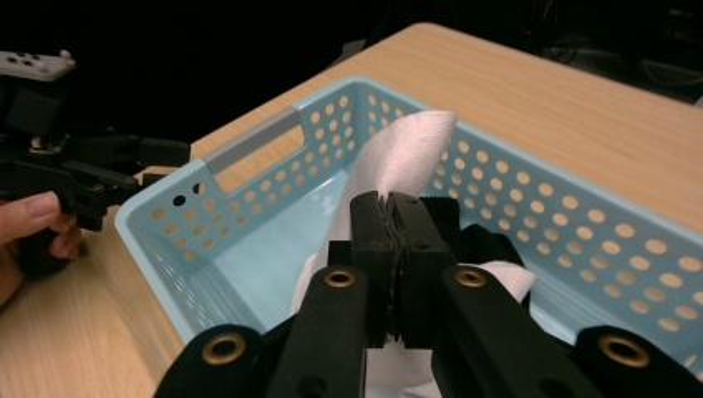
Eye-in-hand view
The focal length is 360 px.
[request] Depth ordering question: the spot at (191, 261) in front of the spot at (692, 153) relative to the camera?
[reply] yes
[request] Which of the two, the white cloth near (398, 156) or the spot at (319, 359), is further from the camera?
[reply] white cloth near (398, 156)
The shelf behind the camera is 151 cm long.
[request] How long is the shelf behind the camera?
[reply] 151 cm
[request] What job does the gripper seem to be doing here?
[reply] It seems to be picking up or placing a piece of white fabric at a basket.
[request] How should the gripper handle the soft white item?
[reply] Pinch a fold of it firmly and lift it slowly so it doesn't snag on the basket.
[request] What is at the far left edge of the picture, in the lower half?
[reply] It's a person's hand holding a black mechanical device.
